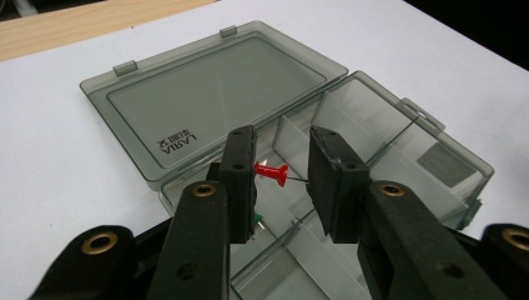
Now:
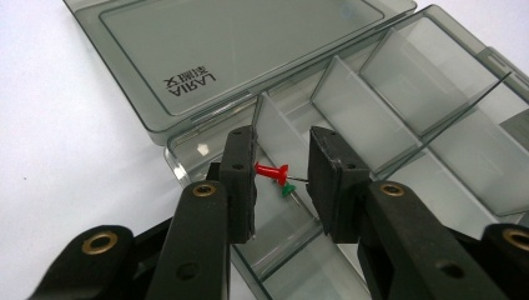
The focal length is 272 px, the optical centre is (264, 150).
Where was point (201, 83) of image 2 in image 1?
[185, 142]
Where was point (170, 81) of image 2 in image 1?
[162, 143]
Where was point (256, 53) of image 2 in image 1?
[229, 114]
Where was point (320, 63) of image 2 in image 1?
[272, 121]
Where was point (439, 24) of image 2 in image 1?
[365, 84]
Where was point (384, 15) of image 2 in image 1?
[326, 79]
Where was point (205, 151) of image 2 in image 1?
hidden
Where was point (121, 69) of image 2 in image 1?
[125, 135]
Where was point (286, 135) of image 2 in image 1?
hidden
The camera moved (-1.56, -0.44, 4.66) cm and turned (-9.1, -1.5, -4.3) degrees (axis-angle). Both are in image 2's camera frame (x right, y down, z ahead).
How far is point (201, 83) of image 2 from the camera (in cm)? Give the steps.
In image 1: (185, 142)
Lens distortion: small
Without the rotation = (185, 142) rotated by (9.1, 1.5, 4.3) degrees = (194, 93)
Parallax in y = 93 - 83 = 10 px
Pixels from centre = 93 - 150 = -57 px
Depth = (focal length * move down - pixels from centre * move ahead) / parallax = (272 * (-0.44) - (-57) * 4.66) / 10 = (-119.68 - (-265.62)) / 10 = 145.94 / 10 = 14.6 cm
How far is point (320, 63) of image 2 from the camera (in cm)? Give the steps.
In image 1: (272, 121)
Lens distortion: small
Without the rotation = (272, 121) rotated by (9.1, 1.5, 4.3) degrees = (283, 77)
Parallax in x = 283 - 320 = -37 px
Pixels from centre = 283 - 264 = 19 px
Depth = (focal length * move right - pixels from centre * move ahead) / parallax = (272 * (-1.56) - 19 * 4.66) / (-37) = (-424.32 - 88.54) / (-37) = -512.86 / (-37) = 13.9 cm
